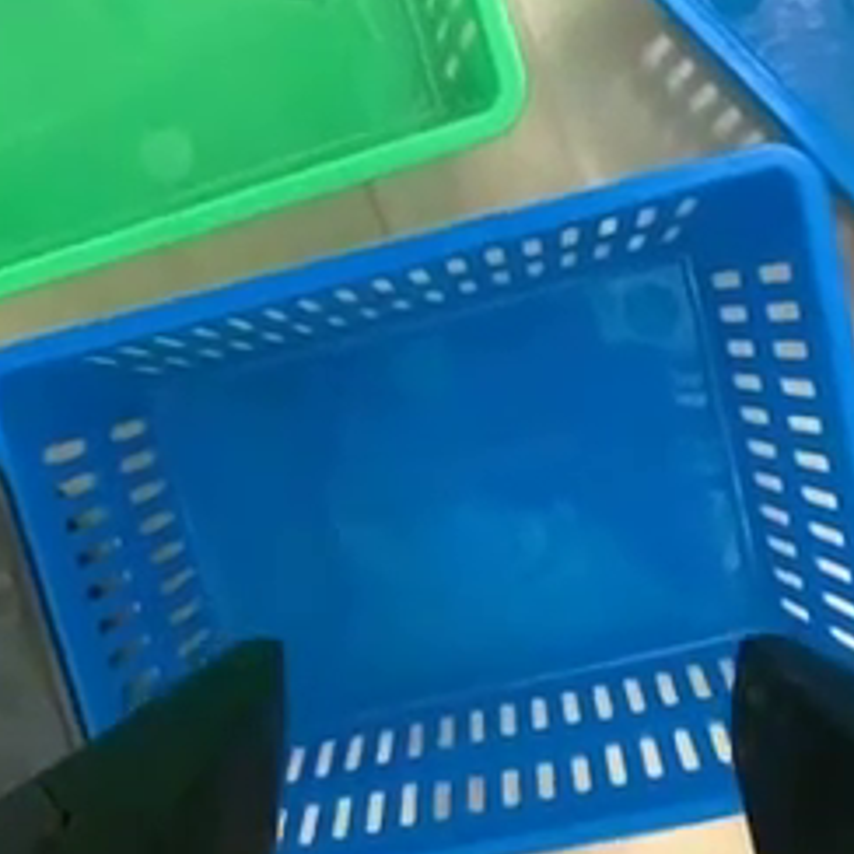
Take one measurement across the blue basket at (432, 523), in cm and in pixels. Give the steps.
Real size ≈ 11.4 cm
Edge pixels: (383, 246), (540, 853)
Size in pixels = √((540 − 383)² + (853 − 246)²) = 627 px
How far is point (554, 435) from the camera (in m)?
0.255
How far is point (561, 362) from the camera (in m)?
0.252
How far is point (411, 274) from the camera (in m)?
0.201
